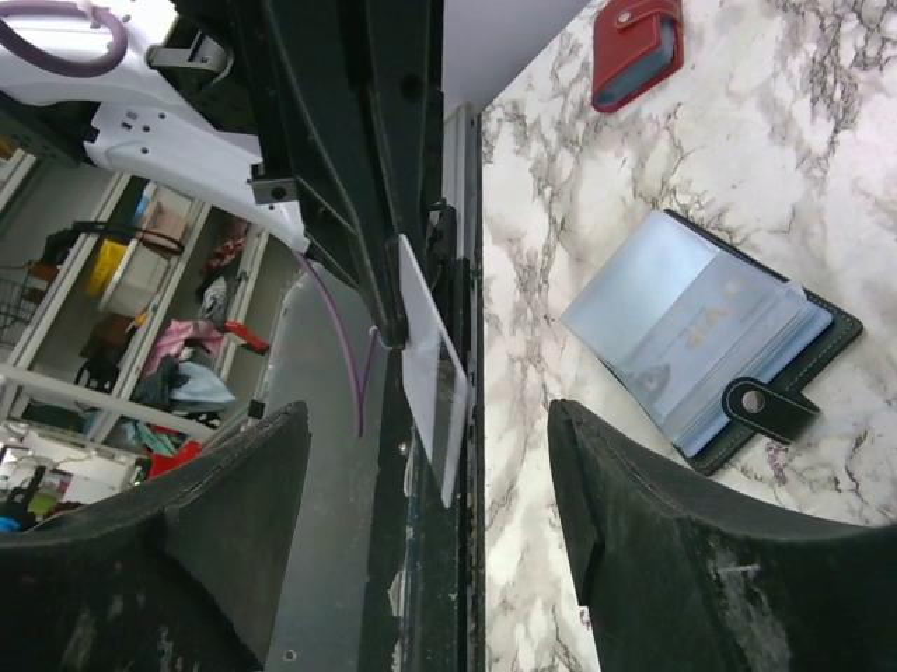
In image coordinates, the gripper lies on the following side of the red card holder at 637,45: left.
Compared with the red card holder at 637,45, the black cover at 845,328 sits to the right in the photo.
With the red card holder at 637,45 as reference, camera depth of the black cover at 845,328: closer.
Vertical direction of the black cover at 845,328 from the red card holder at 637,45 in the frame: down
